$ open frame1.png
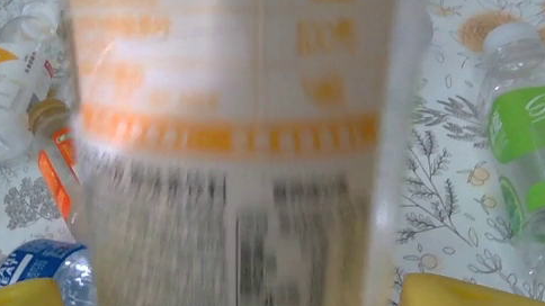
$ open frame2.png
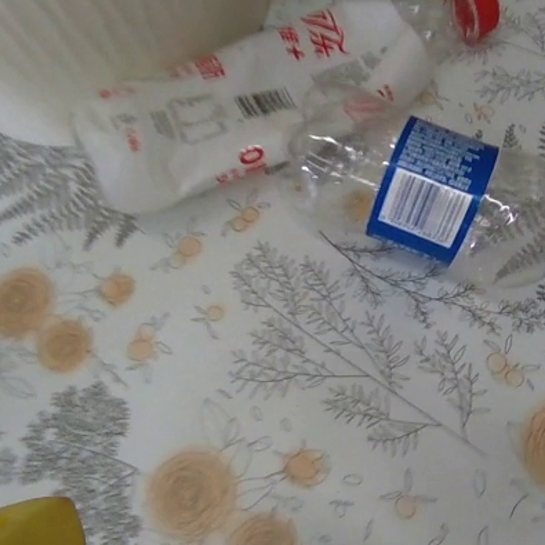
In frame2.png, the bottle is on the right.
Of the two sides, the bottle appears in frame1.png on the right.
